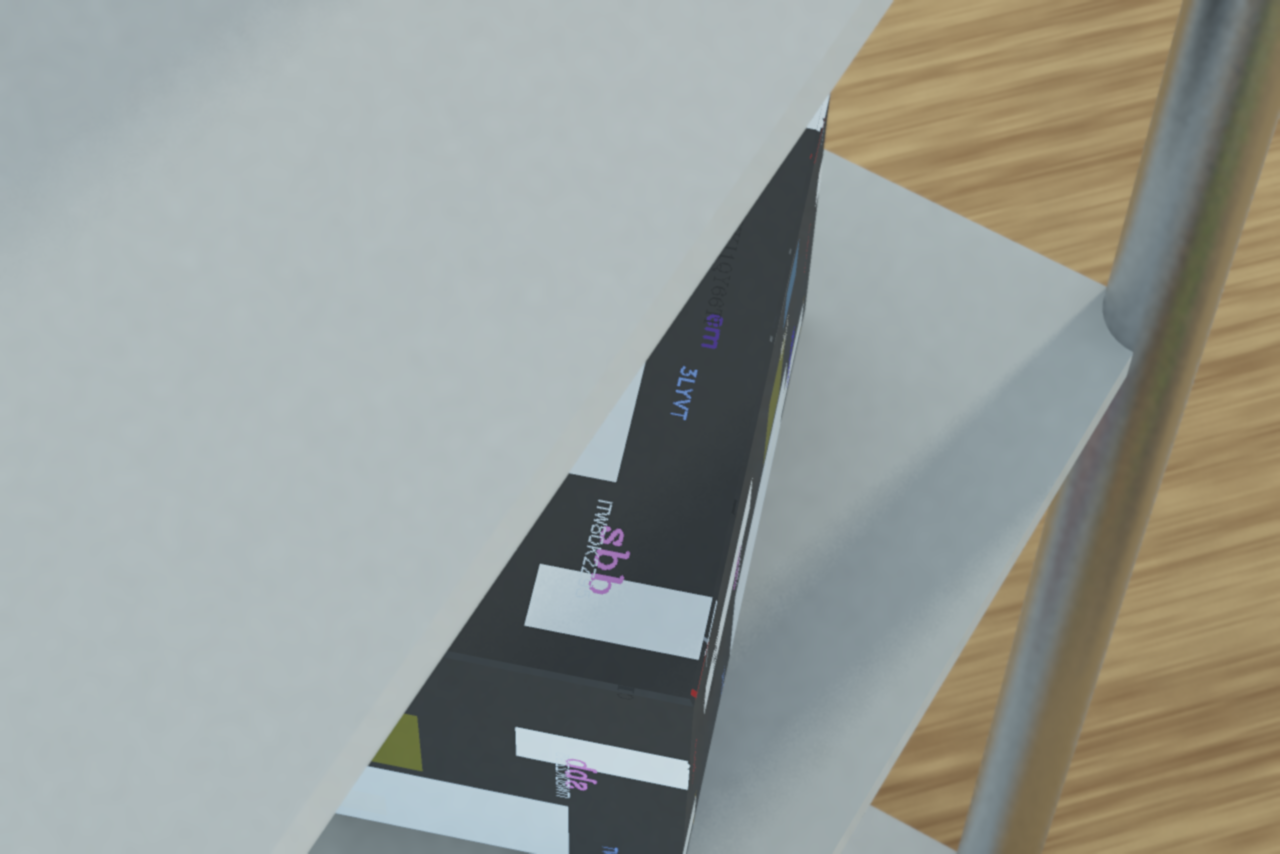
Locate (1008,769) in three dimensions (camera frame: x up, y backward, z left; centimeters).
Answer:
(-8.1, -77.8, -8.7)

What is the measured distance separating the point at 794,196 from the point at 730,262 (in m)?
0.017

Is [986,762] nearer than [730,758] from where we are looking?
No

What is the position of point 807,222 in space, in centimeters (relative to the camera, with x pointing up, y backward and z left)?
(3.5, -55.9, -2.9)

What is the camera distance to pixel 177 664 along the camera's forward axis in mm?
270

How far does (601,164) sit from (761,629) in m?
0.293

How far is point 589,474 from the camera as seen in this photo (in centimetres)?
51.4

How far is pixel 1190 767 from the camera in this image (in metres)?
0.881

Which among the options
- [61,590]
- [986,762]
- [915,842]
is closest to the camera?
[61,590]

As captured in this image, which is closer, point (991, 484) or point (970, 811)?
point (991, 484)

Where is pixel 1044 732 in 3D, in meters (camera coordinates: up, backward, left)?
(-0.070, -0.755, -0.093)

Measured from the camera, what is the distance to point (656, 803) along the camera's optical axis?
529mm

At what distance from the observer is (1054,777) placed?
0.780 m

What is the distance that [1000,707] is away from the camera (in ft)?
2.504

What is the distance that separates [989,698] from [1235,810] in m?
0.072

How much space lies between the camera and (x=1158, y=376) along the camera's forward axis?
61.6 centimetres

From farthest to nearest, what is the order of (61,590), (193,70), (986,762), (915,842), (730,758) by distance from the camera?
(915,842), (986,762), (730,758), (193,70), (61,590)

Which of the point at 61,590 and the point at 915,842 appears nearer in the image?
the point at 61,590

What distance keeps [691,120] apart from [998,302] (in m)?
0.324

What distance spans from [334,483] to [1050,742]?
50.1 centimetres

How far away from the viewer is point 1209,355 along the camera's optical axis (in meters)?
0.945

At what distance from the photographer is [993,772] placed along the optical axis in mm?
787

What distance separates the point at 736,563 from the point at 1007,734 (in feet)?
0.793
